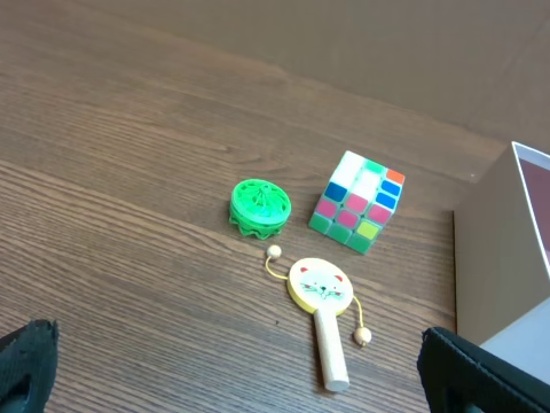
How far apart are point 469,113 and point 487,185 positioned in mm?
265

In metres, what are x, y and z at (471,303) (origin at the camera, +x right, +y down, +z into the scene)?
(0.151, 0.075, 0.300)

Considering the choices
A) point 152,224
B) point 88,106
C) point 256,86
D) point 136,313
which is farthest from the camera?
point 256,86

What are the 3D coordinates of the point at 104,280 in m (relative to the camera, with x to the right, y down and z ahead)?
(-0.117, 0.051, 0.246)

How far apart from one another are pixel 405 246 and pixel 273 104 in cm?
24.6

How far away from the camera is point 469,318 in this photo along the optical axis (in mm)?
294

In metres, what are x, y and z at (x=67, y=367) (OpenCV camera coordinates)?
(-0.118, 0.092, 0.201)

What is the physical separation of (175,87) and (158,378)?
0.35 m

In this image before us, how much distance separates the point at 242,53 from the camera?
575 mm

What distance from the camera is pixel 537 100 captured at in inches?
21.95

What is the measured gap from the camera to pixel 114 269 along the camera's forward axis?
0.25 m

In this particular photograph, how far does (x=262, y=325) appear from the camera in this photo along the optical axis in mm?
257

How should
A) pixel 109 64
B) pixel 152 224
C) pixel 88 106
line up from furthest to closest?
1. pixel 109 64
2. pixel 88 106
3. pixel 152 224

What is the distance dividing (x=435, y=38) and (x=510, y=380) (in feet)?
1.81

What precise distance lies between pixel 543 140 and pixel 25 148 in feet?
2.25

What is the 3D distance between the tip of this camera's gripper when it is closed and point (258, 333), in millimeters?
165

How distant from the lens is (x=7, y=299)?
0.709 ft

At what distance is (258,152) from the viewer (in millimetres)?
402

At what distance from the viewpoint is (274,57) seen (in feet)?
1.88

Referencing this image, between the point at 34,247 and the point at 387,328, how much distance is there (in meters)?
0.26

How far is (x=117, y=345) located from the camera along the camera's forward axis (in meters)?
0.22

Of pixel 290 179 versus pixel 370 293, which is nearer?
pixel 370 293

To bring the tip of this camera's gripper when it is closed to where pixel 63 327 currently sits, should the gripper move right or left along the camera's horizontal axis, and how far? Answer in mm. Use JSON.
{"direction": "left", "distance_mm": 120}

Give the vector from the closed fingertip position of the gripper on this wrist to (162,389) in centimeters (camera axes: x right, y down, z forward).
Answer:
(-5.5, 7.1, 11.4)

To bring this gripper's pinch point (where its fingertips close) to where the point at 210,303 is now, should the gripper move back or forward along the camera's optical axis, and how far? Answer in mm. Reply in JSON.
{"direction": "forward", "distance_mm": 163}

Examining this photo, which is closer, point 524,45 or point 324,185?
point 324,185

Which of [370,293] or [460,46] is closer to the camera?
[370,293]
